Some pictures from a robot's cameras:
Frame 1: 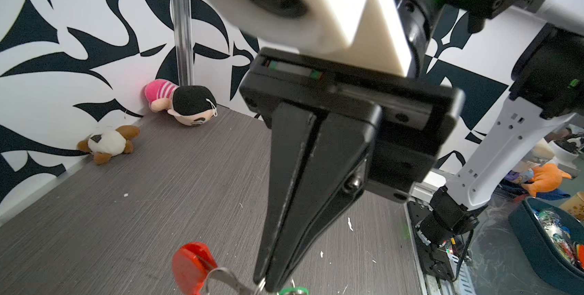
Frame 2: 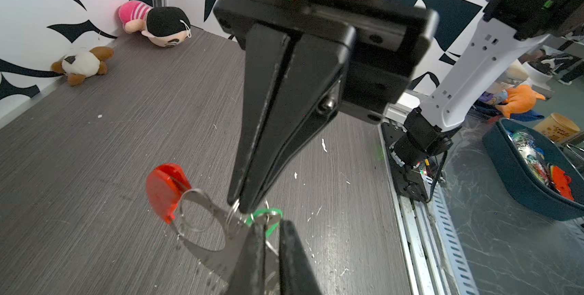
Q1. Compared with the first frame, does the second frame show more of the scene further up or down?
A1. down

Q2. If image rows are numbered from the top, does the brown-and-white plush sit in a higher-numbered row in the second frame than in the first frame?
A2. no

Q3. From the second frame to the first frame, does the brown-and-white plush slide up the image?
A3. no

